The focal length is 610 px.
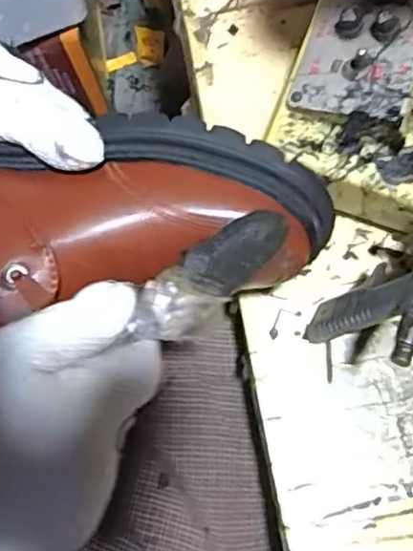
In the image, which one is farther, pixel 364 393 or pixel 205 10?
pixel 205 10

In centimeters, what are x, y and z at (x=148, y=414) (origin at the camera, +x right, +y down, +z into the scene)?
(-3.7, 8.9, 39.7)

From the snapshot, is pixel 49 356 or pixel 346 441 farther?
pixel 346 441

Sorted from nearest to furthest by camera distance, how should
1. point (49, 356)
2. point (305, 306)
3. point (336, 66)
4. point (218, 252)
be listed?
point (49, 356) < point (218, 252) < point (336, 66) < point (305, 306)

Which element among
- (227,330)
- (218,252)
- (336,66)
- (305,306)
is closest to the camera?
(218,252)

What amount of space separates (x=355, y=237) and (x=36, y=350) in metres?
0.22

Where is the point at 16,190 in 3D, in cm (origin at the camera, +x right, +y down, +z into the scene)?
(-9.6, -4.3, 31.3)

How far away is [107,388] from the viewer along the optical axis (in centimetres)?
24.7

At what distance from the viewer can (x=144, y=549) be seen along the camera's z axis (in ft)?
1.26

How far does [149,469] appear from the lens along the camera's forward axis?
0.41 metres

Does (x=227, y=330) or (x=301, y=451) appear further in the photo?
(x=227, y=330)

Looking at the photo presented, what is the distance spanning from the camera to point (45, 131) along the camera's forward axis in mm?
306

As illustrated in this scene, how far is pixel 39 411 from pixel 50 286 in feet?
0.23

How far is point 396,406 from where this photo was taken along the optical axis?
0.36 metres

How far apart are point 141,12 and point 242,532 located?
840 mm

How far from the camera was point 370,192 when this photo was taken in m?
0.34

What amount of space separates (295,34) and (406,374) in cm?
24.5

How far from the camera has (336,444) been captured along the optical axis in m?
0.36

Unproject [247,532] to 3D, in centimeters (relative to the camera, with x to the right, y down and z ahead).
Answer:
(2.7, 16.6, 40.3)

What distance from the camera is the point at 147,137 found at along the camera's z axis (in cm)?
30.8

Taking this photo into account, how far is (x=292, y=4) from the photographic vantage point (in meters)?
0.43

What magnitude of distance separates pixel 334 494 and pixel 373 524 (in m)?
0.03

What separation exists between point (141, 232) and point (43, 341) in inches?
2.96
